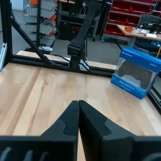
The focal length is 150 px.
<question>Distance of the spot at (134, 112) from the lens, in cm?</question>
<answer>60.1 cm.</answer>
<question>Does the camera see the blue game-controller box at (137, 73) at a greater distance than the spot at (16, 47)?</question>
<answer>No.</answer>
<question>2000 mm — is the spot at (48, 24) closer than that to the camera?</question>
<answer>No.</answer>
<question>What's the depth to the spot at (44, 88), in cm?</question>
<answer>61.4 cm.</answer>
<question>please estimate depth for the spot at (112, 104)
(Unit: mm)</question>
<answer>616 mm.</answer>
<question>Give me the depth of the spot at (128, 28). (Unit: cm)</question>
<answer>266.3 cm.</answer>
